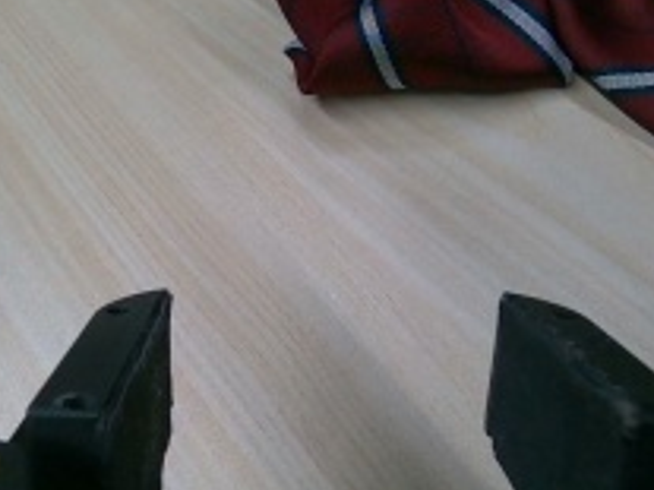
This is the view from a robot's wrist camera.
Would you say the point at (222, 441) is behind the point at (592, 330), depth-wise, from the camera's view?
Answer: Yes.
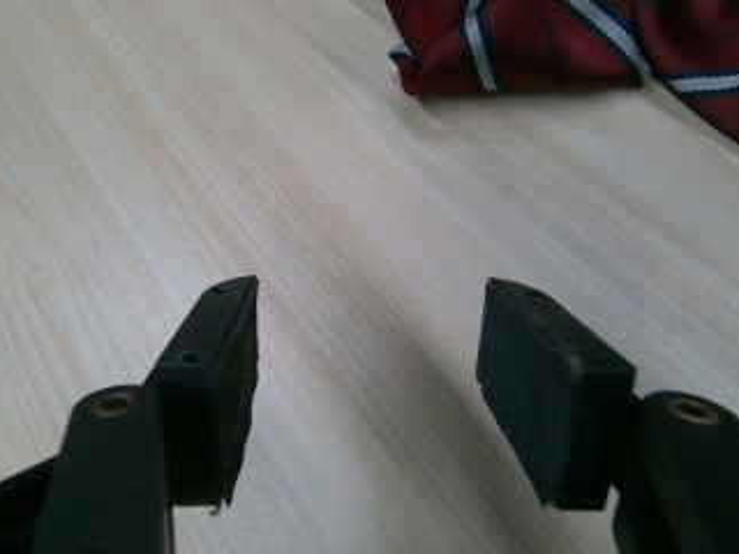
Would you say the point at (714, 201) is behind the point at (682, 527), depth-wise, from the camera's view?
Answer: Yes.
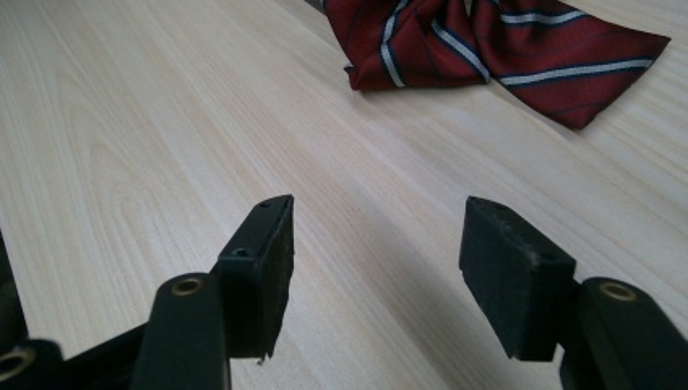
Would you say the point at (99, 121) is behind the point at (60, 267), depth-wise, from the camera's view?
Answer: Yes.
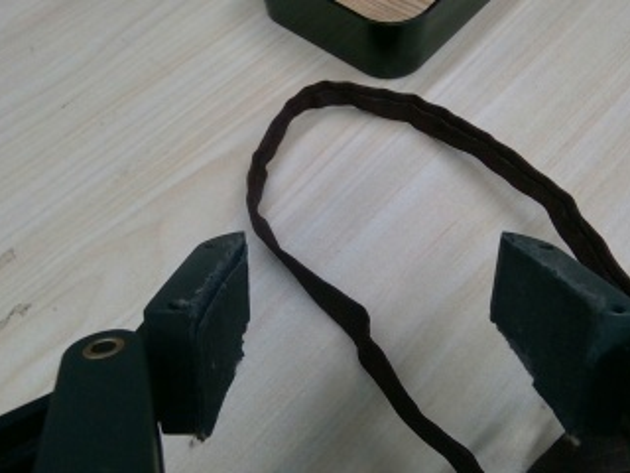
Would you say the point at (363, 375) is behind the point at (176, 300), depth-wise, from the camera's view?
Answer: Yes.
